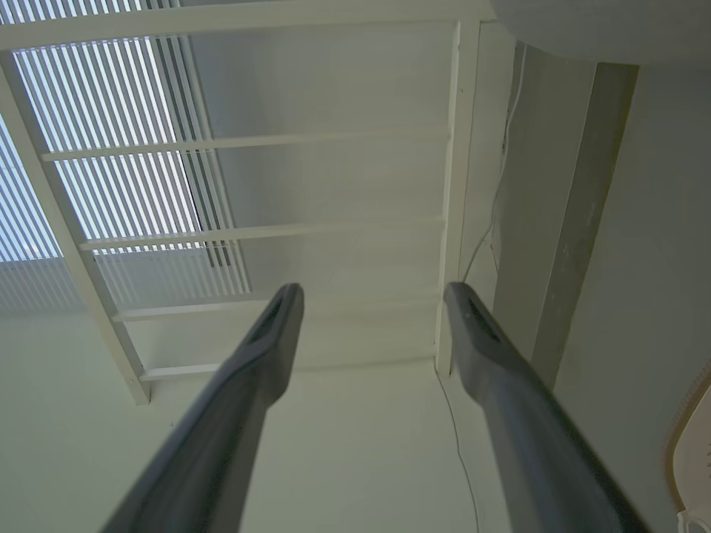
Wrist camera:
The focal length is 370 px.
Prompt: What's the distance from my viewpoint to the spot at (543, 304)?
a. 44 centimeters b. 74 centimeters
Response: b

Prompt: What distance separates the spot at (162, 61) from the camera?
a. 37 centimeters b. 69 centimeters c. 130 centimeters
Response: b

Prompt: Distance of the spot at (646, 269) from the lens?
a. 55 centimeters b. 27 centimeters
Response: a

